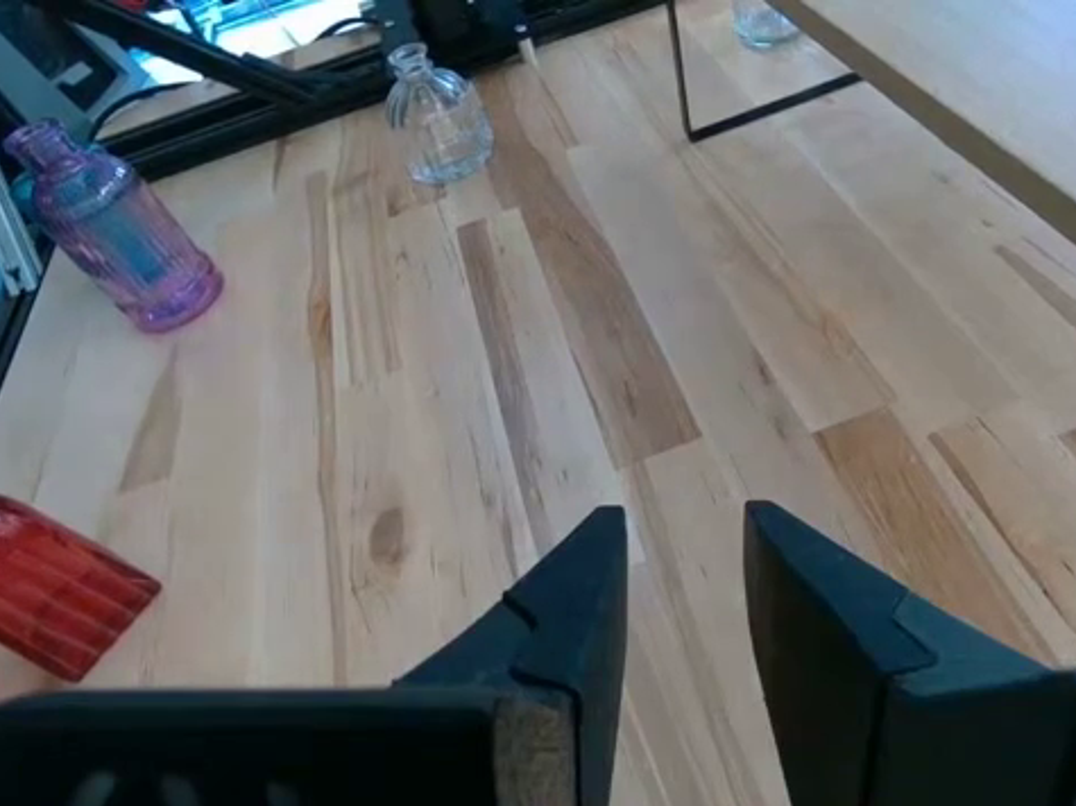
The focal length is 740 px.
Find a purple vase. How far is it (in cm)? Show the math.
Position in the image: (107, 218)
Endpoints: (69, 254), (147, 188)
Span in pixels = sqrt((147 - 69)**2 + (254 - 188)**2) = 102 px
Actual span ~ 6.0 cm
Distance from the camera = focal length * actual span / span in pixels = 740 * 6.0 / 102 = 43.5 cm
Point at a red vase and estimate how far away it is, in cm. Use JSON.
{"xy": [10, 573], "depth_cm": 29.5}
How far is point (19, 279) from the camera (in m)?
0.551
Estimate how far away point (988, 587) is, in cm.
27.3
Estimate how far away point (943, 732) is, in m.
0.053
